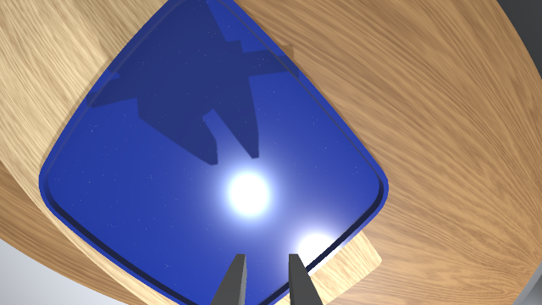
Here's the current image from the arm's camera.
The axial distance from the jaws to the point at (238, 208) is 0.086 m.
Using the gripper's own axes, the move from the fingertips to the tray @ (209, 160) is 0.049 m to the left, 0.040 m up and 0.083 m forward.
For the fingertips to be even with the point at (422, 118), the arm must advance 0.128 m.
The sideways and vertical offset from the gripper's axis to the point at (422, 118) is 0.166 m to the right and 0.071 m up.
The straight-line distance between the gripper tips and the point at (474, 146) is 0.312 m.
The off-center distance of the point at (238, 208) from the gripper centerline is 0.027 m to the left.
